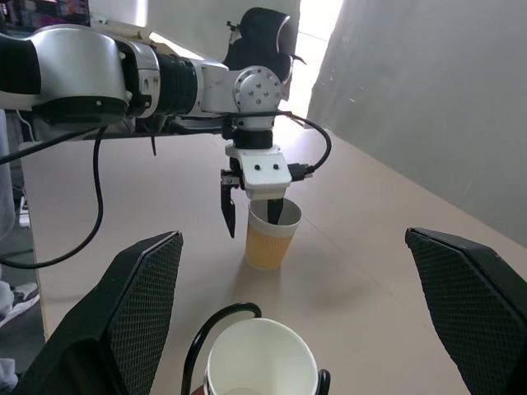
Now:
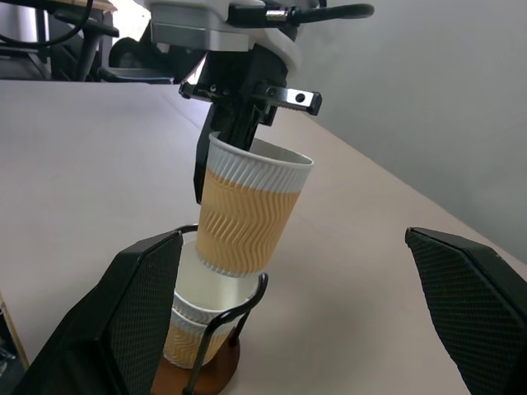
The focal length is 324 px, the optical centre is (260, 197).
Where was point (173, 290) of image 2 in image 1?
on the gripper
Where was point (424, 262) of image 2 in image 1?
on the gripper
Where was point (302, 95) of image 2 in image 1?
moved
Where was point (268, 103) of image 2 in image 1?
moved
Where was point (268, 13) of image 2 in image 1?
moved
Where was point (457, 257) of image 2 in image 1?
on the gripper
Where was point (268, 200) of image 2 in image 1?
moved
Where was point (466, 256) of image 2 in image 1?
on the gripper
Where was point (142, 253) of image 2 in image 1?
on the gripper
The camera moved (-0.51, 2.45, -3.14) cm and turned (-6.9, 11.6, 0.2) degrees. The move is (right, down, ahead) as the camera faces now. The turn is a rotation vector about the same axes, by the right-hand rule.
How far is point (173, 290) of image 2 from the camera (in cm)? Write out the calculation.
Match in image 1: it moves with the camera, so can't triangulate
Depth ≈ 9.5 cm
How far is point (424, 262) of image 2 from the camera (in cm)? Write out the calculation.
Match in image 1: it moves with the camera, so can't triangulate
Depth ≈ 9.3 cm
